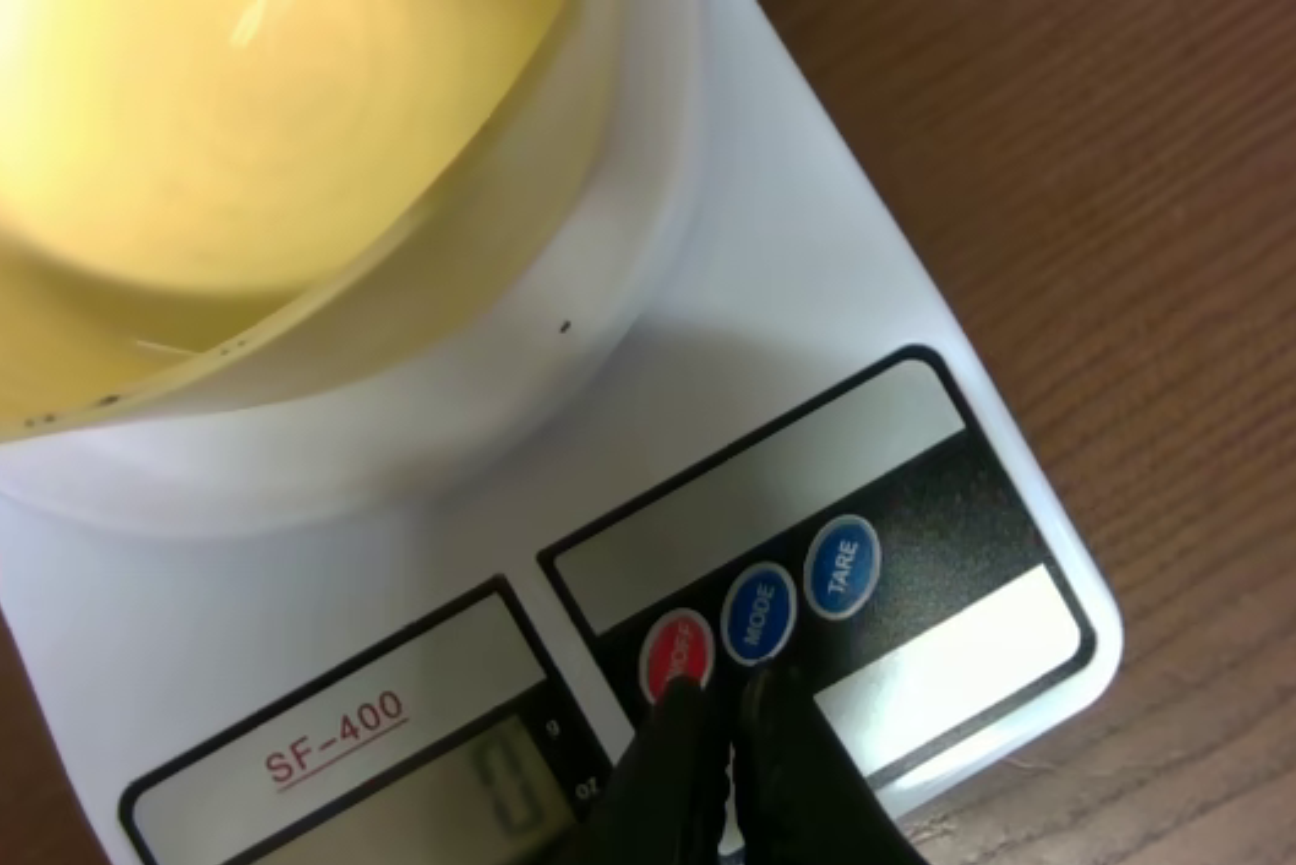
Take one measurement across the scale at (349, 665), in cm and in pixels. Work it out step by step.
Actual span ≈ 15.0 cm
Opposite edges: (94, 828), (942, 303)
Span in the image = √((942 − 94)² + (828 − 303)²) = 997 px
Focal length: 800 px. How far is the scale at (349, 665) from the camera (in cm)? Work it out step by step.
Depth = focal length × actual span ÷ span in the image = 800 × 15.0 ÷ 997 = 12.0 cm
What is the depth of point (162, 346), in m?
0.104
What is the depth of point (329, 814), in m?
0.118
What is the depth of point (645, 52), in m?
0.111
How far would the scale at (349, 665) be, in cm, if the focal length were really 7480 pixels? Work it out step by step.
Depth = focal length × actual span ÷ span in the image = 7480 × 15.0 ÷ 997 = 112.5 cm
